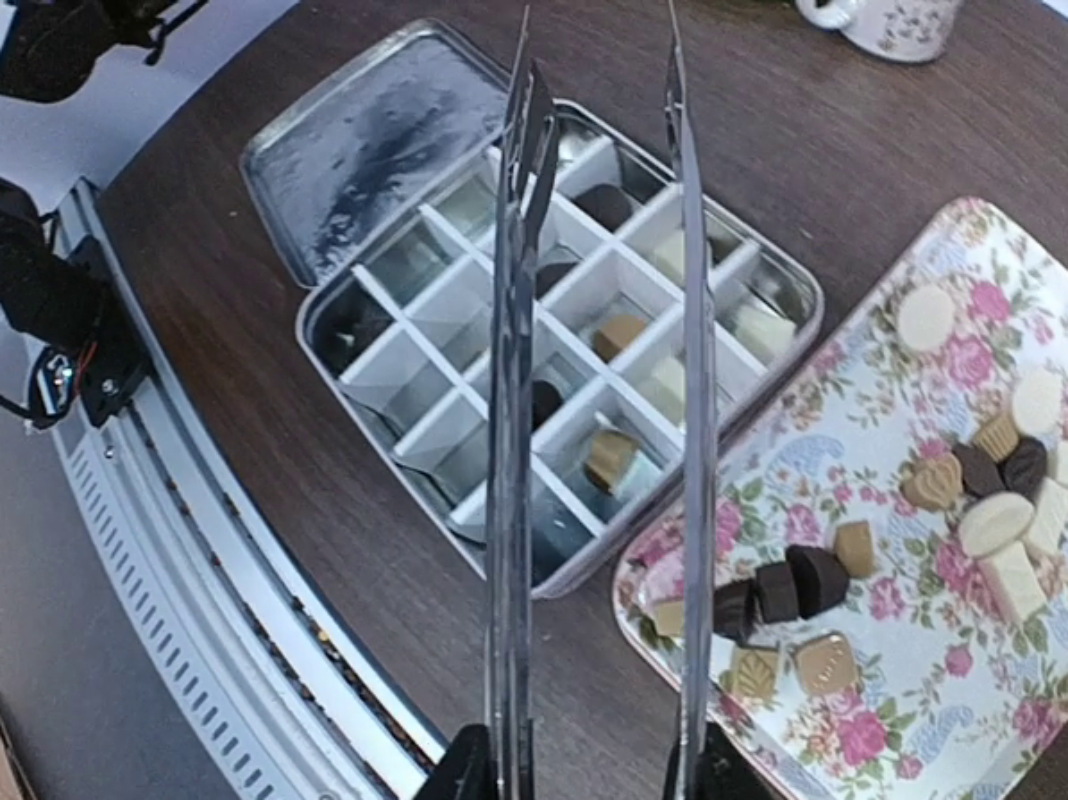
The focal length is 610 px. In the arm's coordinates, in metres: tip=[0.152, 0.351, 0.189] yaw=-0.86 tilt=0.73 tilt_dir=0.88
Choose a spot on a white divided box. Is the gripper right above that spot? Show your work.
White divided box: pixel (399, 330)
Spot straight below the gripper: (650, 665)
Error right in the picture: about -0.103 m
Error up in the picture: about 0.148 m
Picture right, in the arm's axes = (cos(yaw), sin(yaw)) = (cos(-0.86), sin(-0.86)) = (0.652, -0.758)
Picture up, in the arm's axes = (-sin(yaw), cos(yaw)) = (0.758, 0.652)
Move = error right * picture right + error up * picture up = -0.103 * (0.652, -0.758) + 0.148 * (0.758, 0.652) = (0.045, 0.175) m
Target = tip + move = (0.152, 0.351) + (0.045, 0.175) = (0.197, 0.526) m
Distance to move = sqrt(0.045^2 + 0.175^2) = 0.181 m
Lined up (within 0.02 m)? 0.181 >= 0.02, so no
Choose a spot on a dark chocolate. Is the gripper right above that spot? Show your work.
Dark chocolate: pixel (820, 577)
Spot straight below the gripper: (650, 665)
Error right in the picture: about 0.071 m
Error up in the picture: about 0.033 m
Picture right, in the arm's axes = (cos(yaw), sin(yaw)) = (cos(-0.86), sin(-0.86)) = (0.652, -0.758)
Picture up, in the arm's axes = (-sin(yaw), cos(yaw)) = (0.758, 0.652)
Move = error right * picture right + error up * picture up = 0.071 * (0.652, -0.758) + 0.033 * (0.758, 0.652) = (0.071, -0.032) m
Target = tip + move = (0.152, 0.351) + (0.071, -0.032) = (0.223, 0.319) m
Distance to move = sqrt(0.071^2 + (-0.032)^2) = 0.078 m
Lined up (within 0.02 m)? 0.078 >= 0.02, so no
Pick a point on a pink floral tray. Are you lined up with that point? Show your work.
Pink floral tray: pixel (900, 765)
Spot straight below the gripper: (650, 665)
Error right in the picture: about 0.114 m
Error up in the picture: about -0.059 m
Picture right, in the arm's axes = (cos(yaw), sin(yaw)) = (cos(-0.86), sin(-0.86)) = (0.652, -0.758)
Picture up, in the arm's axes = (-sin(yaw), cos(yaw)) = (0.758, 0.652)
Move = error right * picture right + error up * picture up = 0.114 * (0.652, -0.758) + (-0.059) * (0.758, 0.652) = (0.030, -0.125) m
Target = tip + move = (0.152, 0.351) + (0.030, -0.125) = (0.182, 0.226) m
Distance to move = sqrt(0.030^2 + (-0.125)^2) = 0.129 m
Lined up (within 0.02 m)? 0.129 >= 0.02, so no
